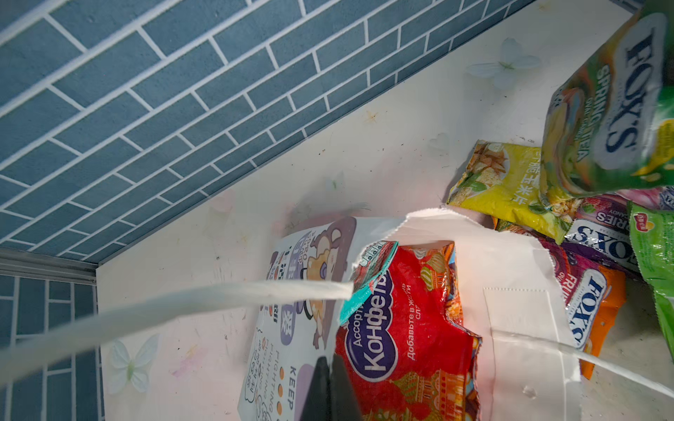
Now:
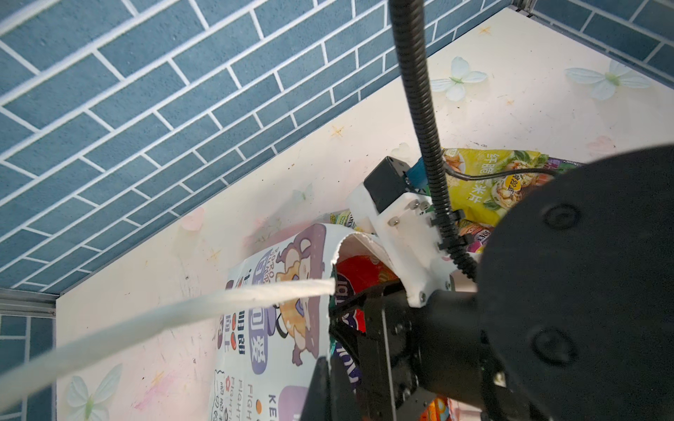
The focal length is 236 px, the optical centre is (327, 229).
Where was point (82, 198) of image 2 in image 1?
[121, 175]
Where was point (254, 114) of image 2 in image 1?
[288, 95]
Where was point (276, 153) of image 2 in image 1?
[306, 136]
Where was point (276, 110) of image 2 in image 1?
[311, 92]
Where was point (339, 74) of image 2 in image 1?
[378, 55]
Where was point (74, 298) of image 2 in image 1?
[113, 269]
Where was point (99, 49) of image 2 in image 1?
[143, 27]
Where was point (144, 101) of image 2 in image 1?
[183, 81]
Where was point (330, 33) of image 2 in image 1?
[375, 9]
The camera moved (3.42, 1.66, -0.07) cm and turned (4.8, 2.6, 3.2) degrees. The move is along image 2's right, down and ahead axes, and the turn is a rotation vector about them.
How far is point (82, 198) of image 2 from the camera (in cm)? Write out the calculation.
In image 1: (121, 175)
Lens distortion: small
Corrected for the turn = (121, 175) rotated by (-4.8, -2.6, -3.2) degrees = (102, 206)
Shift in x = 102 - 82 = 20 px
Pixels from centre = 102 - 327 = -225 px
Depth = (focal length * move right - pixels from centre * move ahead) / shift = (236 * 3.42 - (-225) * (-0.07)) / 20 = (807.12 - 15.75) / 20 = 791.37 / 20 = 39.6 cm
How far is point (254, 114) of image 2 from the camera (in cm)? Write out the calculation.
In image 1: (288, 95)
Lens distortion: small, but non-square pixels can throw off triangulation
Depth ~ 43.0 cm
